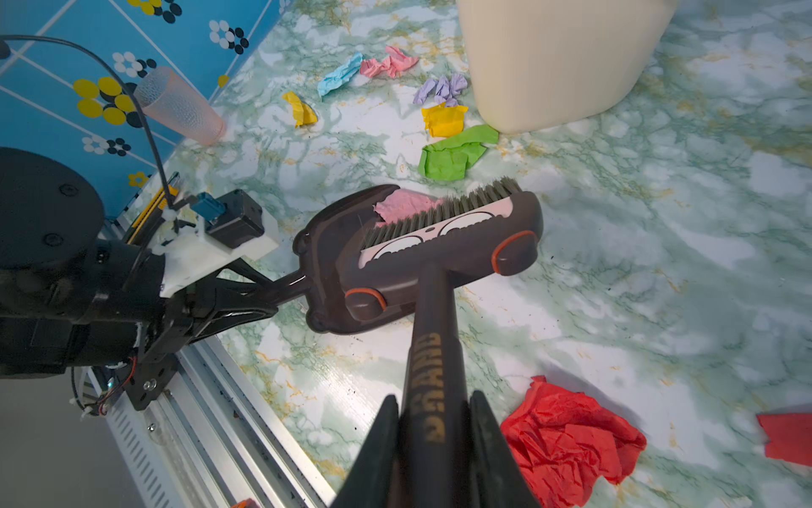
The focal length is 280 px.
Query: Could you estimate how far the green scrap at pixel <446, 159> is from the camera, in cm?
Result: 35.8 centimetres
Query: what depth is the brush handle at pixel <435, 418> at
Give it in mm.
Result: 81 millimetres
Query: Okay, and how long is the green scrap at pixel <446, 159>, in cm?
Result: 10.2 centimetres
